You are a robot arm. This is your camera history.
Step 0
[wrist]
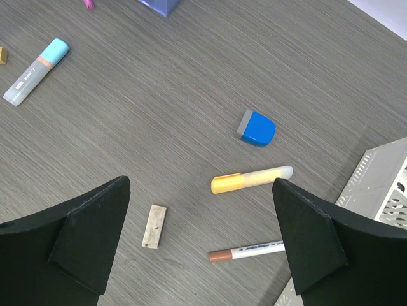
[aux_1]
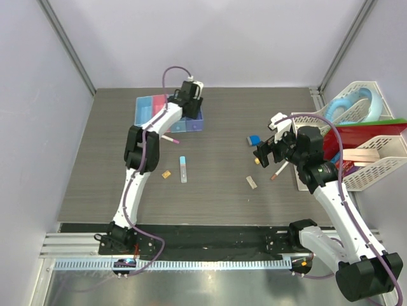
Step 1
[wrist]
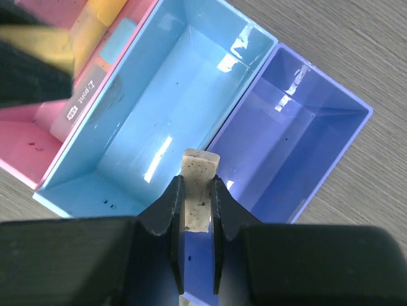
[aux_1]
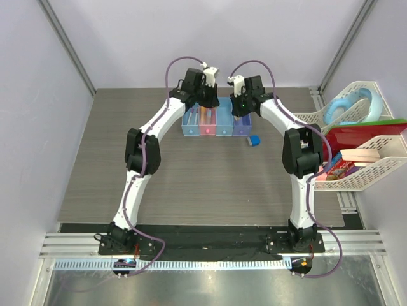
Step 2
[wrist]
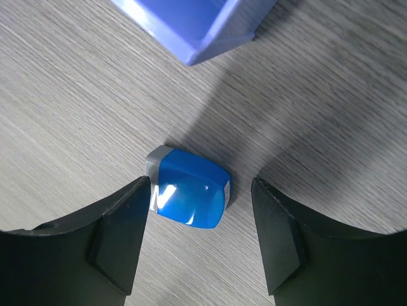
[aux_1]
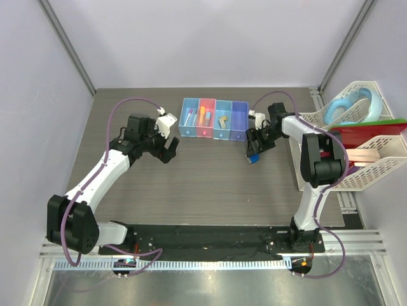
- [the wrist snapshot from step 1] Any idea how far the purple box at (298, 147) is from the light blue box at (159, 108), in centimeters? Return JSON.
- {"estimate_cm": 12.8}
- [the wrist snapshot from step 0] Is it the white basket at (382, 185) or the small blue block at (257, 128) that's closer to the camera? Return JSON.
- {"estimate": "white basket"}
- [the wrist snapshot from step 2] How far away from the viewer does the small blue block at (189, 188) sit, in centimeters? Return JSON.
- {"estimate_cm": 14.6}
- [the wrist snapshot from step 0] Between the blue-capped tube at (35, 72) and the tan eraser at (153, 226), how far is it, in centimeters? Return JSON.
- {"estimate_cm": 28.2}
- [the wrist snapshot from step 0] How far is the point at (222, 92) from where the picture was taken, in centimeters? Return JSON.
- {"estimate_cm": 39.4}
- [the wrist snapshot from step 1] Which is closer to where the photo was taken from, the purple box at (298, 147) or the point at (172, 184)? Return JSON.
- {"estimate": "point at (172, 184)"}
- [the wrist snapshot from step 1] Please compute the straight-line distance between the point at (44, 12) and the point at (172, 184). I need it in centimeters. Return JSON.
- {"estimate_cm": 15.9}
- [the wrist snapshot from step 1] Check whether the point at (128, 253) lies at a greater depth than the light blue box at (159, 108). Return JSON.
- {"estimate": false}
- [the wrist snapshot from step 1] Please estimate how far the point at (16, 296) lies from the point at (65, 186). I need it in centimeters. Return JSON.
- {"estimate_cm": 17.5}
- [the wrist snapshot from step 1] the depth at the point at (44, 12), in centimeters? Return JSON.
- {"estimate_cm": 17.6}
